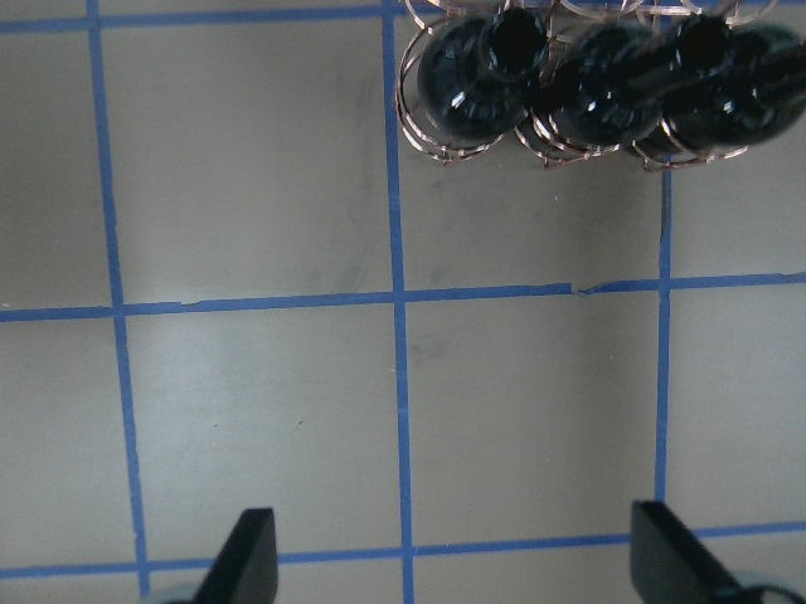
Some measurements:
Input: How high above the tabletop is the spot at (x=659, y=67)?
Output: It's 22.6cm up.
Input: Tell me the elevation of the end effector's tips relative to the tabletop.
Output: The drop is 36.0cm.
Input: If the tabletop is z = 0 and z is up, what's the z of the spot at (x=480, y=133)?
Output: It's 15.7cm up.
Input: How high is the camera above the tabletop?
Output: The camera is at 51.0cm.
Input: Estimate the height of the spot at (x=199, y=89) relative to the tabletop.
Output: Its height is 0.0cm.
